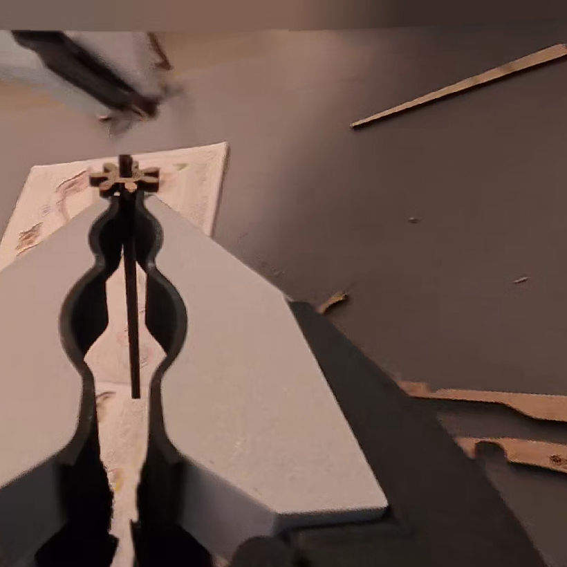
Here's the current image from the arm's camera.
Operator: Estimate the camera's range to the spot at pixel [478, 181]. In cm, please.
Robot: approx. 28.7 cm
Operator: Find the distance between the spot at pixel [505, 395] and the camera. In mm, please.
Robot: approx. 229 mm
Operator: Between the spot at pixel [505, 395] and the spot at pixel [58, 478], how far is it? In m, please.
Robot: approx. 0.192 m
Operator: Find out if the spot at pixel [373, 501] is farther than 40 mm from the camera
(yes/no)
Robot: yes
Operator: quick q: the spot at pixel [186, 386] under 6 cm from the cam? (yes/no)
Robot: no
